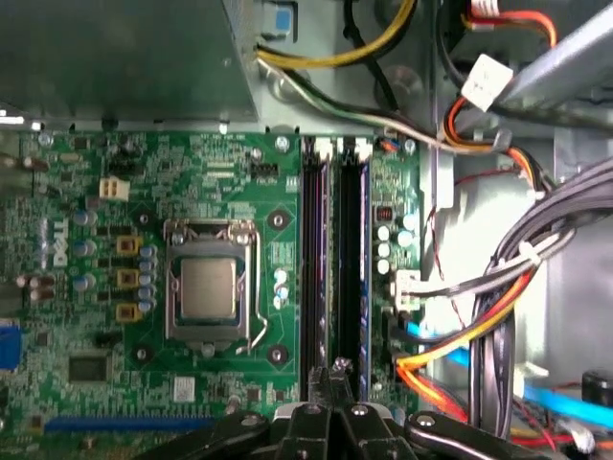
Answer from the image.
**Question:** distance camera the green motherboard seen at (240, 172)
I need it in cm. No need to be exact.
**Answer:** ~21 cm

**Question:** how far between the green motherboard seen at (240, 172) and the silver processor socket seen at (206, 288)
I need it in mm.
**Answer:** ~67 mm

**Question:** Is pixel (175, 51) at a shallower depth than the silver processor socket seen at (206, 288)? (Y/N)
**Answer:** Y

